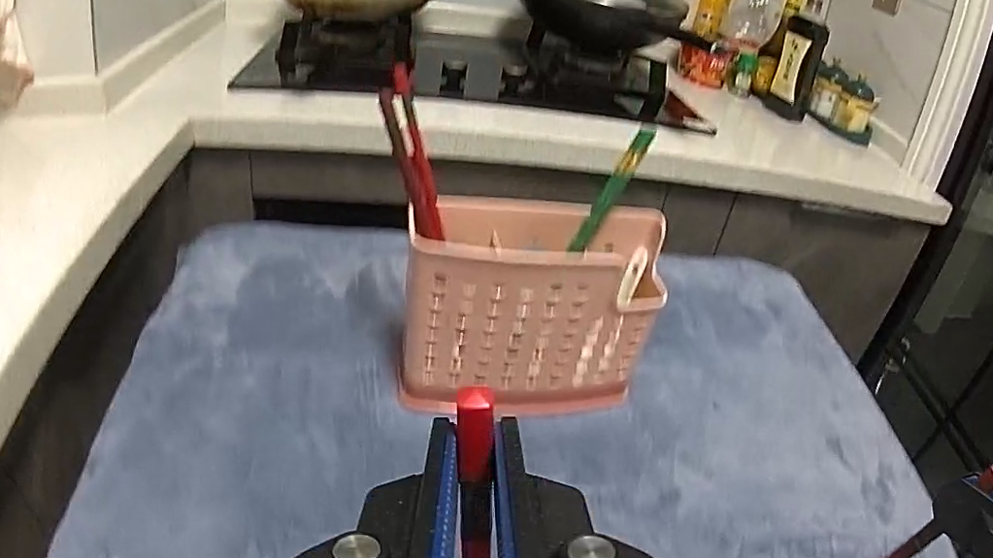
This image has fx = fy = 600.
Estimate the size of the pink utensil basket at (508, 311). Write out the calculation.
Physical size ≈ 16.1 cm
Opposite edges: (528, 413), (541, 202)
Apparent size = sqrt((541 - 528)^2 + (413 - 202)^2) = 211 px
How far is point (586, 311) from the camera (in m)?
0.403
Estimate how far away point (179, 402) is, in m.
0.409
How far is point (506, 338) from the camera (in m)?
0.409
